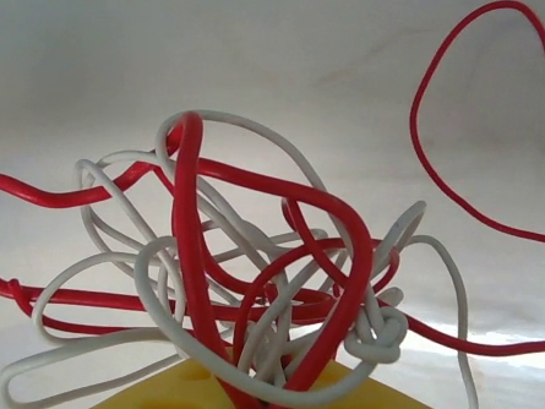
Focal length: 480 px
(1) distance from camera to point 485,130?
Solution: 14.6 cm.
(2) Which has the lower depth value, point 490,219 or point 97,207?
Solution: Point 490,219.
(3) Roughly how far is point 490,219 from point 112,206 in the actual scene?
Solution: 17.7 cm.
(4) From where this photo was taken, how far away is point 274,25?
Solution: 17.7 cm.
